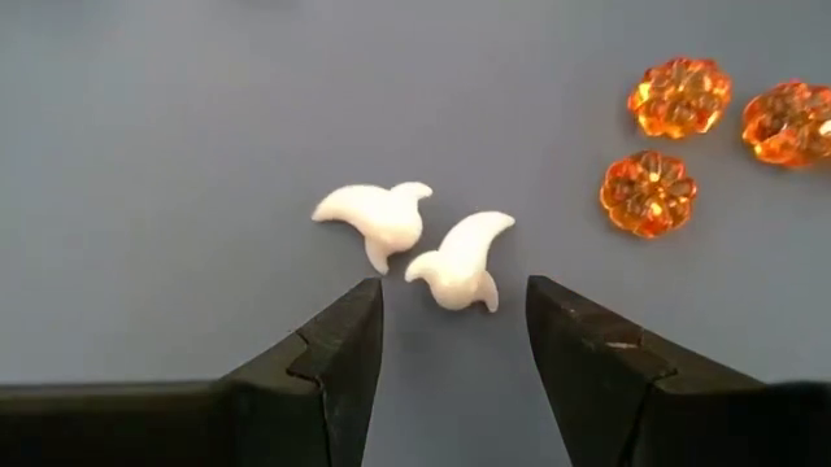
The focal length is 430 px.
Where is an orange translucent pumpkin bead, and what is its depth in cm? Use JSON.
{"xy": [679, 99], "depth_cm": 11.4}
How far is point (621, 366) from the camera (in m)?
0.065
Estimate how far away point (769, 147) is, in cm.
11.5
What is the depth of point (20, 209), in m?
0.131
